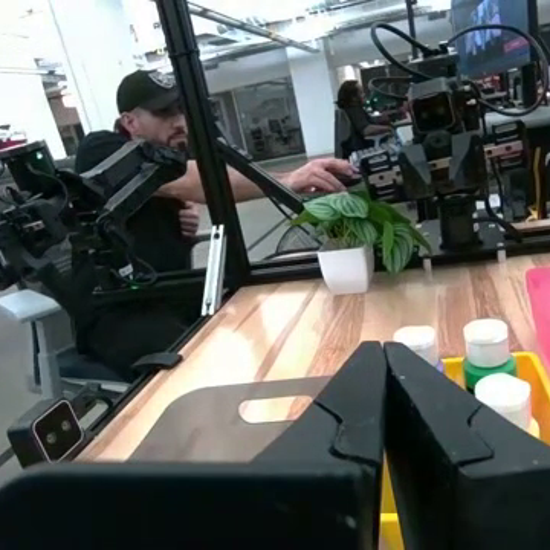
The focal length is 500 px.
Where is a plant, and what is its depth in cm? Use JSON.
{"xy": [358, 222], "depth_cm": 65.0}
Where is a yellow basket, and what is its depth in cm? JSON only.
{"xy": [547, 404], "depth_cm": 31.4}
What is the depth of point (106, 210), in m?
0.81
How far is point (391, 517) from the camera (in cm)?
24.5
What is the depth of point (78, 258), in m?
0.82
